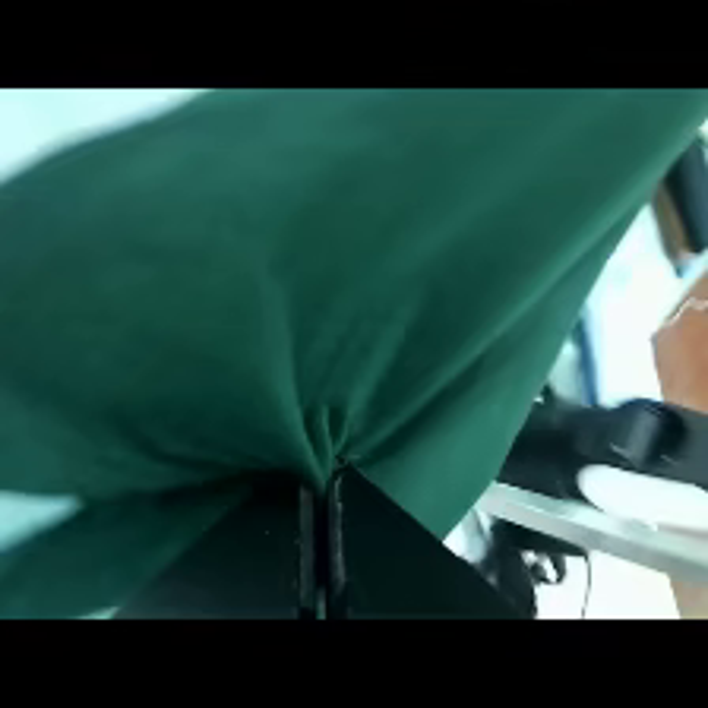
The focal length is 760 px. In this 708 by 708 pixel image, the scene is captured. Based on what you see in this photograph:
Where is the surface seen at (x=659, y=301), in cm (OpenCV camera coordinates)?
(45.6, -8.9, 105.1)

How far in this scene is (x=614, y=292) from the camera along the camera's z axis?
0.95m

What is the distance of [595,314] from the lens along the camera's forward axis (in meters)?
0.88

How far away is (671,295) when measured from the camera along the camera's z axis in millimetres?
1087

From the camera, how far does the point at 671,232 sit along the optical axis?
3.663ft

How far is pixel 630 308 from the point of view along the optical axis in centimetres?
98.1

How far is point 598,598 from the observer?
83.1 cm

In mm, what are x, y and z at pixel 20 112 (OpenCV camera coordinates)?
(-173, -142, 423)

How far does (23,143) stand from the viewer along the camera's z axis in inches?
16.71

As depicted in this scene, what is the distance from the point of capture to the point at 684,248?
1142mm

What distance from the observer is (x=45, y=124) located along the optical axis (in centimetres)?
43.8
